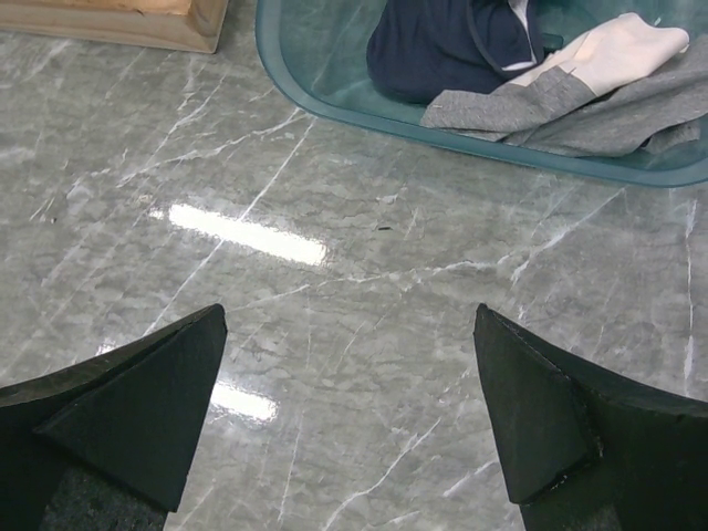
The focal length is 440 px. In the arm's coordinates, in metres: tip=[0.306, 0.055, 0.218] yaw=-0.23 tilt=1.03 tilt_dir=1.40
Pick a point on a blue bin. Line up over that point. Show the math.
Blue bin: pixel (313, 41)
Going straight down, the gripper lands at: (384, 324)
Gap right in the image ≈ -0.063 m
Gap up in the image ≈ 0.256 m
Image right, in the arm's axes = (cos(yaw), sin(yaw)) = (cos(-0.23), sin(-0.23)) = (0.974, -0.228)
Image up, in the arm's axes = (-sin(yaw), cos(yaw)) = (0.228, 0.974)
Move = gap right × image right + gap up × image up = -0.063 × (0.974, -0.228) + 0.256 × (0.228, 0.974) = (-0.003, 0.264) m
Goal = tip + move = (0.306, 0.055) + (-0.003, 0.264) = (0.303, 0.319) m
Length of the move = √((-0.003)² + 0.264²) = 0.264 m
Already lined up (within 0.02 m)? 0.264 ≥ 0.02, so no
